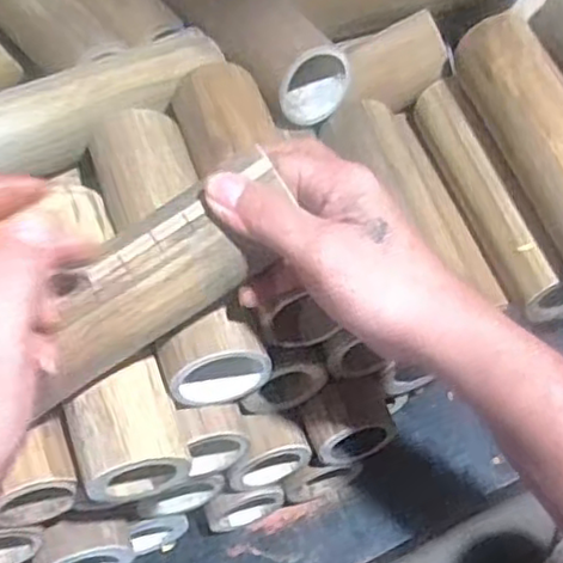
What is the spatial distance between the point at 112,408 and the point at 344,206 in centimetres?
15.6

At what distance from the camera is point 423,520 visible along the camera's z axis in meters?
0.99

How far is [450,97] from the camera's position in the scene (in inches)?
21.15

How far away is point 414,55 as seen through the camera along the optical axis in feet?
1.79

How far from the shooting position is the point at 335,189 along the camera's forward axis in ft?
1.15

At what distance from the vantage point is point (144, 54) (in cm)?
54.3

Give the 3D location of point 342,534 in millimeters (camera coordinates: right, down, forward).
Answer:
(43, 179, 527)

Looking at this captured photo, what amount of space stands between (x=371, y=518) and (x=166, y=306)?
0.814 feet

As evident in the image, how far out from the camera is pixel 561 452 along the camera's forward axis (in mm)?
321

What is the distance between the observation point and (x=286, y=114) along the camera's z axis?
20.66 inches

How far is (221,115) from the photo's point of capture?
0.48 metres

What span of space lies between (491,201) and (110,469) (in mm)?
287

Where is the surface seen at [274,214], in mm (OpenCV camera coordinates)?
(-2, -27, 343)

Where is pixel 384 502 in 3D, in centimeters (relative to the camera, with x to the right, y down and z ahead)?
(14.0, 30.2, 101.7)

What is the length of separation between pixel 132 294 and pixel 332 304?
9.2 cm

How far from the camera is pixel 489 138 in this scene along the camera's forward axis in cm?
50.9
